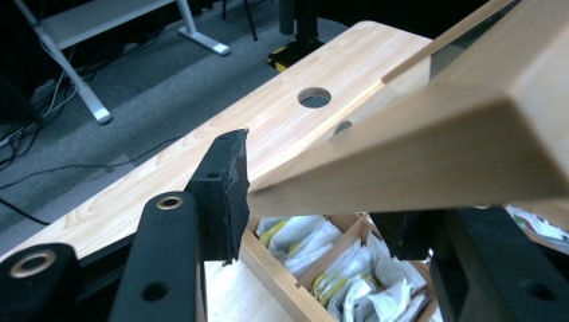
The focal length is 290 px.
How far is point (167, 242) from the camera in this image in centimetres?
6.0

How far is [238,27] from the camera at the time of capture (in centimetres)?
201.5

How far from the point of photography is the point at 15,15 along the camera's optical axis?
137.2cm

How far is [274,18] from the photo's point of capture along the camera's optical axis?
206.0 centimetres

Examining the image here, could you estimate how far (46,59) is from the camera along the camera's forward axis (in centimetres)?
160.0

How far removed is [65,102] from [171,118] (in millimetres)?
669

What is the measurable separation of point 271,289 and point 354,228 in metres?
0.089

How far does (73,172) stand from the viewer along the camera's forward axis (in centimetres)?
127.7

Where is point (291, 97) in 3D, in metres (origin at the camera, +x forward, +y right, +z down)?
(0.442, 0.011, -0.097)

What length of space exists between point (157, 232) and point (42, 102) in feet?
6.702

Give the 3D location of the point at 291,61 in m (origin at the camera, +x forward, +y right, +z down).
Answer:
(1.643, 0.042, -0.566)

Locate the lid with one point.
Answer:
(416,148)

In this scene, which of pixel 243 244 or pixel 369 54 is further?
pixel 369 54

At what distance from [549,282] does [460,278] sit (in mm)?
21

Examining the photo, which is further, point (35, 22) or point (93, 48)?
point (93, 48)

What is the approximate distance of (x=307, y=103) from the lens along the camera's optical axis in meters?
0.437

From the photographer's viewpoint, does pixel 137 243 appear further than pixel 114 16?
No

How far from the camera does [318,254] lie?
0.716 ft
